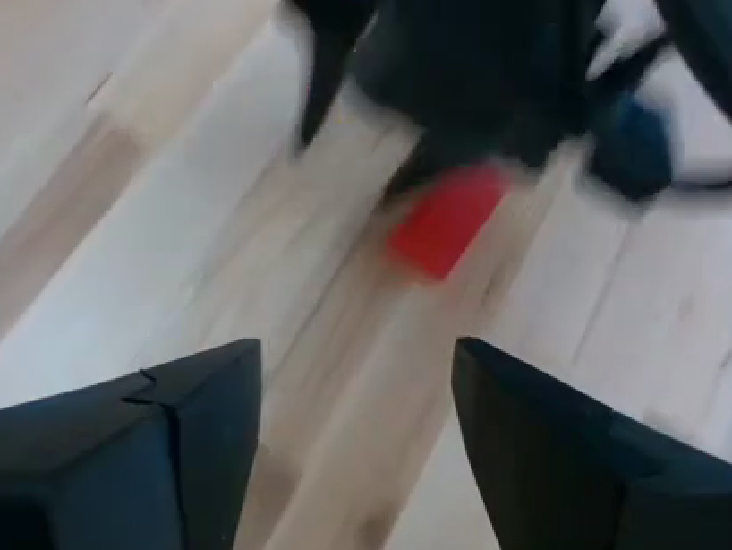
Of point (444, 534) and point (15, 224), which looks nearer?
point (15, 224)

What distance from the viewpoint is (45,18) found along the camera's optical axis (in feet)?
0.819

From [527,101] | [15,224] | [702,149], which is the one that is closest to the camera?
[527,101]

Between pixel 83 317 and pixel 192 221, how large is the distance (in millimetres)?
61

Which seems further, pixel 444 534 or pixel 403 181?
pixel 403 181

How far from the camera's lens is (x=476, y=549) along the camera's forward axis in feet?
0.831

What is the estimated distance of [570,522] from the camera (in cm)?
7.1

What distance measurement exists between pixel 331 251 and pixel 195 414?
19.7 cm

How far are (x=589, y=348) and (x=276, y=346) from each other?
15.6cm

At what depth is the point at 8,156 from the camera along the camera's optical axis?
0.229m

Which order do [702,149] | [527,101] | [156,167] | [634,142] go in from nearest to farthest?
[527,101] < [634,142] < [156,167] < [702,149]

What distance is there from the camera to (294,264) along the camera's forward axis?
259 millimetres

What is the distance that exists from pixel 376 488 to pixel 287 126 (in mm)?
168

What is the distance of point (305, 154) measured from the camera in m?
0.274

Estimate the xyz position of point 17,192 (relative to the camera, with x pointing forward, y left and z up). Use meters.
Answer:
(0.227, 0.146, 0.034)

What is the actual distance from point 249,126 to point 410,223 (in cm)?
8.8

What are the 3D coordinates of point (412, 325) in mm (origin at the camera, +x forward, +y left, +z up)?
(270, -20, -23)

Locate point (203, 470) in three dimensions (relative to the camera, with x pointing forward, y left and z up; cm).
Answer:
(6.8, 2.0, -2.4)

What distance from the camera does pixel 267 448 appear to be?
0.771ft

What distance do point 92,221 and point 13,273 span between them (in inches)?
1.47

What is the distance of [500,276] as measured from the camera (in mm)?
292

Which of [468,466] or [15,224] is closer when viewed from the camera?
[15,224]

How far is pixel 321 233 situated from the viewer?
0.267 meters
